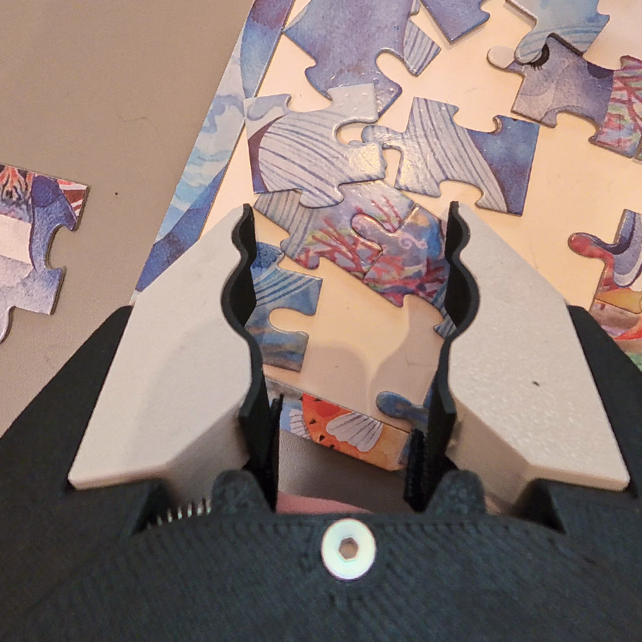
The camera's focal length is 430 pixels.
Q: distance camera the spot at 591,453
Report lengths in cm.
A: Approx. 6.5 centimetres.
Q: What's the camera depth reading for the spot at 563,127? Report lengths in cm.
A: Approx. 14.2 centimetres.
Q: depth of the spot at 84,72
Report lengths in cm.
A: Approx. 14.8 centimetres.
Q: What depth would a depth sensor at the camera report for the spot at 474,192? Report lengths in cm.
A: Approx. 14.7 centimetres.
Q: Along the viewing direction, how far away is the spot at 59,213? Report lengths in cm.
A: Approx. 15.4 centimetres.
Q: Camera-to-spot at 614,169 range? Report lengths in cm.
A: Approx. 14.3 centimetres.
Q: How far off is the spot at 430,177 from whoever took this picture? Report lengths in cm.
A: Approx. 14.7 centimetres.
